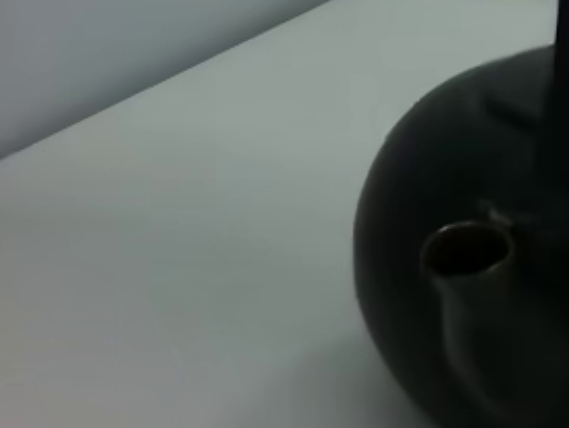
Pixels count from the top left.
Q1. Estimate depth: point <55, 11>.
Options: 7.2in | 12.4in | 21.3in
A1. 21.3in

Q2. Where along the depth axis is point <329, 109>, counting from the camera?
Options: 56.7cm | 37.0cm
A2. 56.7cm

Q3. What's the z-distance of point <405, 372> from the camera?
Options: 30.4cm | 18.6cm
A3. 30.4cm

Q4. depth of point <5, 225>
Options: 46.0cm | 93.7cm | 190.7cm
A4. 46.0cm

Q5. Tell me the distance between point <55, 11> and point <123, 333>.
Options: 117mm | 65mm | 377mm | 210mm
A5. 210mm

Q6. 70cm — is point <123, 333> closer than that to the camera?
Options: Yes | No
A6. Yes

